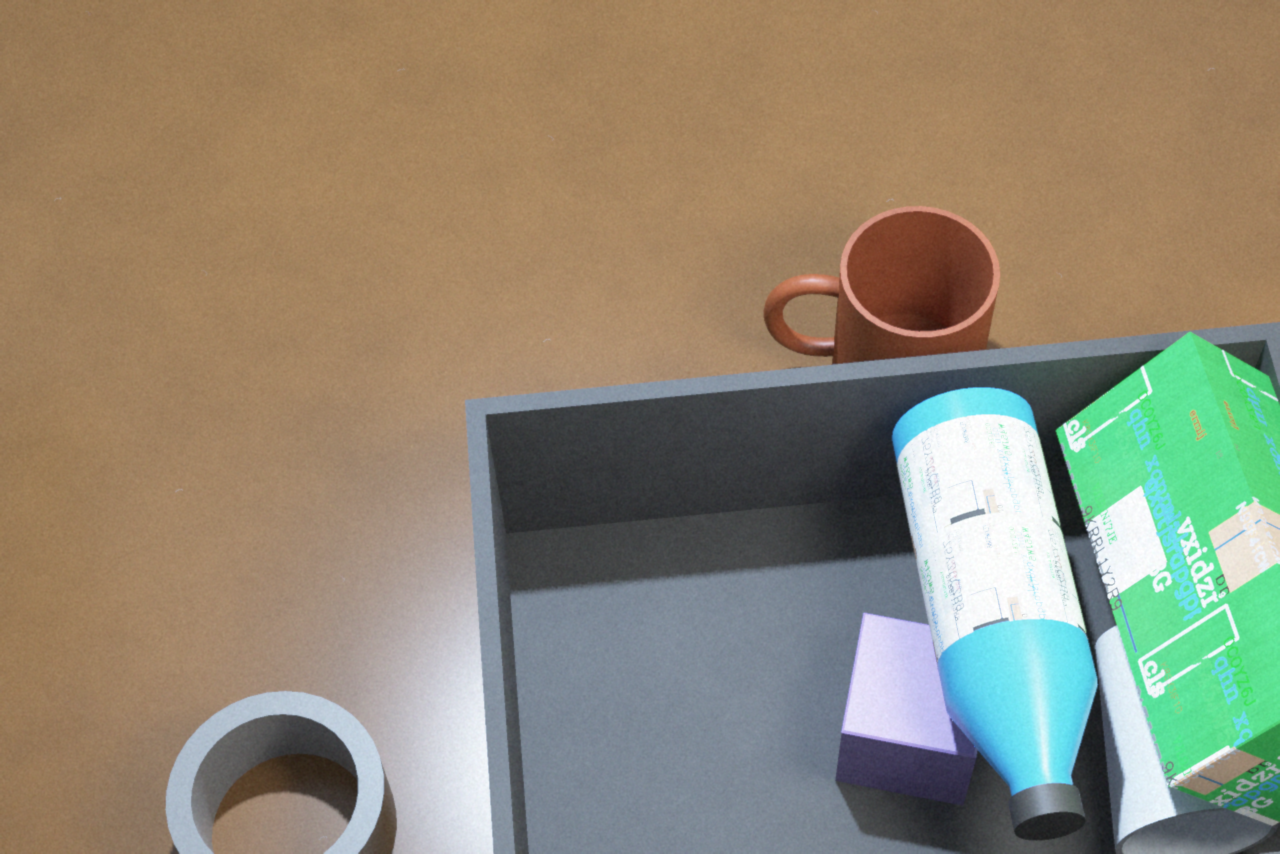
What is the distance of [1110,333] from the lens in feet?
3.78

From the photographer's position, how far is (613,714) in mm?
1047

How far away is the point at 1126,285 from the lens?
1167mm

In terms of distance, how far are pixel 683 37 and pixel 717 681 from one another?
1.339 ft

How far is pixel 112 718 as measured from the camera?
3.466ft

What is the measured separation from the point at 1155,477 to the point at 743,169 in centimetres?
34.7

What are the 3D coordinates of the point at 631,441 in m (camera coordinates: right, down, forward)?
(-0.004, 0.007, 1.031)

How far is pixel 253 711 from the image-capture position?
1004 mm

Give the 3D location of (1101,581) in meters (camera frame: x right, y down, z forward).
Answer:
(0.228, 0.076, 1.075)

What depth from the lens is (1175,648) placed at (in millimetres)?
921

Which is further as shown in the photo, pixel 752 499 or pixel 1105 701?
pixel 752 499

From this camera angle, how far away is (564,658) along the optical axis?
1.06 m

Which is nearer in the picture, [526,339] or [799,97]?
[526,339]

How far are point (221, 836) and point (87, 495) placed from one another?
0.670 ft

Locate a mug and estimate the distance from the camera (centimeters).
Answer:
[901, 290], 113.8 centimeters

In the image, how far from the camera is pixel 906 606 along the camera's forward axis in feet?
3.52

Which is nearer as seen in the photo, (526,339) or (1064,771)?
(1064,771)

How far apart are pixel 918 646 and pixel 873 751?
52 millimetres
